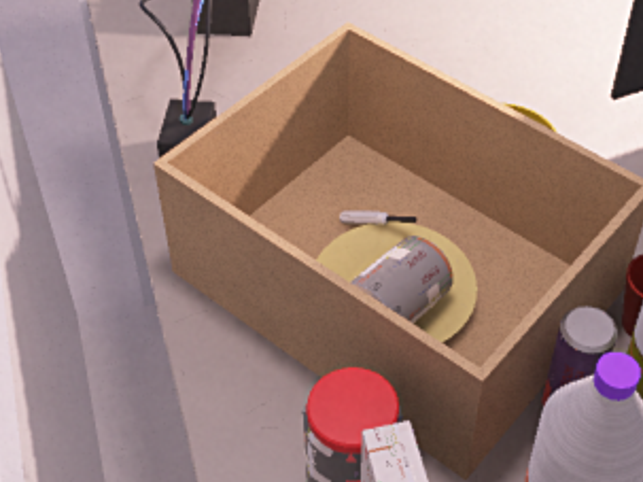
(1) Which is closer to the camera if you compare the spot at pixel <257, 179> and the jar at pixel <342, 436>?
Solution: jar at pixel <342, 436>
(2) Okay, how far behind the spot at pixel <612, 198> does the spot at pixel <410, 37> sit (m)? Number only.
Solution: 0.38
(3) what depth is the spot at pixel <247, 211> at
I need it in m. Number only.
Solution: 1.25
